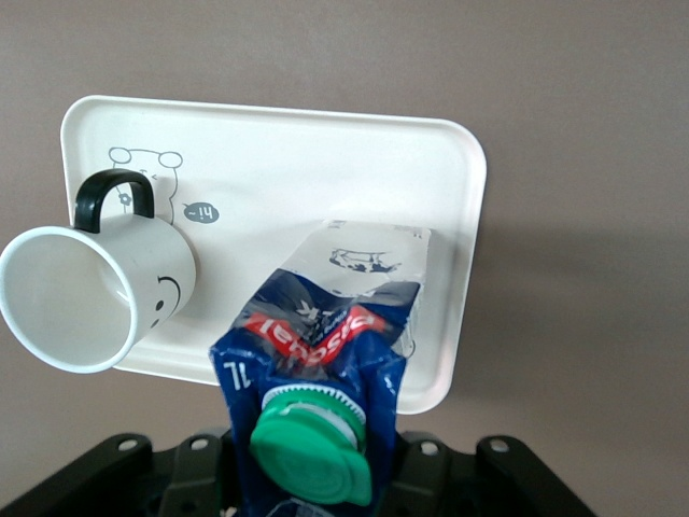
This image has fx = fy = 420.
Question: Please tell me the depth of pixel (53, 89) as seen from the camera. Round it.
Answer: Its depth is about 31 cm.

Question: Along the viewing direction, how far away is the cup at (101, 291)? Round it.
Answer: Approximately 31 cm.

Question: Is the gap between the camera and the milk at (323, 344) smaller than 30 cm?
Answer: Yes.

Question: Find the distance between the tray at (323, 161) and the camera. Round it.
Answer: Estimated at 29 cm.

